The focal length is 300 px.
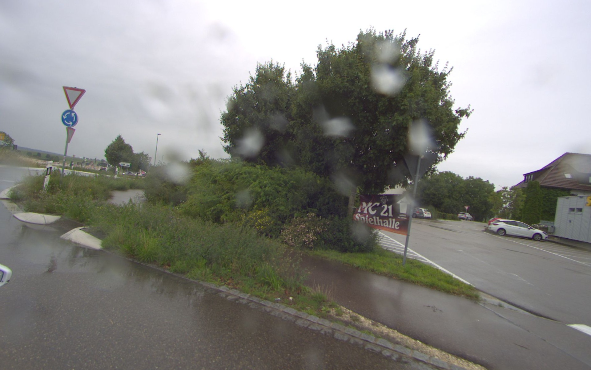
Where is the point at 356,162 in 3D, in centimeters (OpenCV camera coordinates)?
(159, -78, 809)

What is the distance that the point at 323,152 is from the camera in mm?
8095

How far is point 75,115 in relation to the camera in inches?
426

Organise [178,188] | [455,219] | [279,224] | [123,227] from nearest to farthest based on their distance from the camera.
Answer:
1. [123,227]
2. [279,224]
3. [178,188]
4. [455,219]

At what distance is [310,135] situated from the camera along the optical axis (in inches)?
338

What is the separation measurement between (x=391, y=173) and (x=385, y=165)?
33cm

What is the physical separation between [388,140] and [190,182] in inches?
376

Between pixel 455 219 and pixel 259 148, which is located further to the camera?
pixel 455 219

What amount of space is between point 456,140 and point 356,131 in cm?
259

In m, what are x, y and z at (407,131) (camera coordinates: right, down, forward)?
(2.44, -1.30, 6.67)

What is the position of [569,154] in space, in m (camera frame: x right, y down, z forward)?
(41.15, -5.55, 45.77)

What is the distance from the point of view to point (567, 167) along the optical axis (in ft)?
144

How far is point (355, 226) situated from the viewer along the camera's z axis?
8.70m

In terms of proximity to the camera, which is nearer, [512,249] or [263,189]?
[263,189]

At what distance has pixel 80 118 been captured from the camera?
10939mm

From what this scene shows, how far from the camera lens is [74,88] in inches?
421

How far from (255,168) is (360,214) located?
16.0 ft

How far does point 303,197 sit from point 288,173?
1.37 meters

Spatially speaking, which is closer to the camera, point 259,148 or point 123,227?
point 123,227

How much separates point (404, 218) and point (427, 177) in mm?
1377

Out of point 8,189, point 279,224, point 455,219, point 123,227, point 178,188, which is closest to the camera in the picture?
point 123,227

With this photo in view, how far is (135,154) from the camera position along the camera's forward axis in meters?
64.8

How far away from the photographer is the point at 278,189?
1074 cm
